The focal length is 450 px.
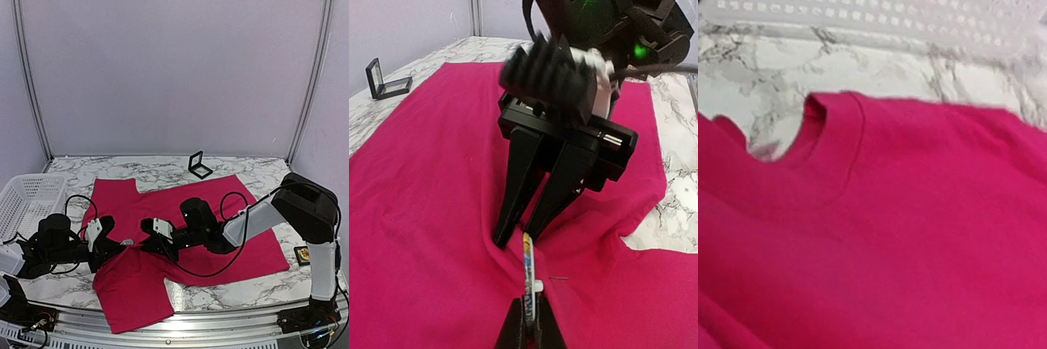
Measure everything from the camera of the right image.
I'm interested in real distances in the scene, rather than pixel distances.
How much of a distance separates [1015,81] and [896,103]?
0.169m

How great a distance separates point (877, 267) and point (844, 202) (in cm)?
3.6

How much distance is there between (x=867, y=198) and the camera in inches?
8.26

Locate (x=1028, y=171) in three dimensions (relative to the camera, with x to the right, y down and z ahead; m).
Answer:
(0.094, -0.003, 0.262)

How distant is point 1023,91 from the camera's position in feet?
1.216

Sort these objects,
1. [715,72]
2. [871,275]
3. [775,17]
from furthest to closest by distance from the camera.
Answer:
[775,17], [715,72], [871,275]

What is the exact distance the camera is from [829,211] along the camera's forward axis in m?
0.195

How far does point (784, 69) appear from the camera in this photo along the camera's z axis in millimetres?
297

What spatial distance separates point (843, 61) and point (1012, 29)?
0.512 feet

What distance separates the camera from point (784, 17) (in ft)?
1.101

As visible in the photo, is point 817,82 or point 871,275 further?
point 817,82

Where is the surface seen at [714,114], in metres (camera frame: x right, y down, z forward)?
(-0.088, -0.036, 0.242)

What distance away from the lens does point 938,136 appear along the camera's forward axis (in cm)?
25.6

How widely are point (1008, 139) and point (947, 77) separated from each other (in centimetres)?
9.6

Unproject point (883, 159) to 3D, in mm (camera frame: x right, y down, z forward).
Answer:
(6, -8, 233)

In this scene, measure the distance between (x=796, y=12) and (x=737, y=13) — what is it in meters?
0.046

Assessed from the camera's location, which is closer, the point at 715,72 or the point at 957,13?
the point at 715,72

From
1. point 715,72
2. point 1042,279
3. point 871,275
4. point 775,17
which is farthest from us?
point 775,17

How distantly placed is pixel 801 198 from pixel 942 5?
0.730 ft

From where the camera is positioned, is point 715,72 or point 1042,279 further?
point 715,72

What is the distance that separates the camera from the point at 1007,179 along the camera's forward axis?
0.828ft

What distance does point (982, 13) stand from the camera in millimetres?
349

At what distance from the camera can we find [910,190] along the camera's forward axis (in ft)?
0.728
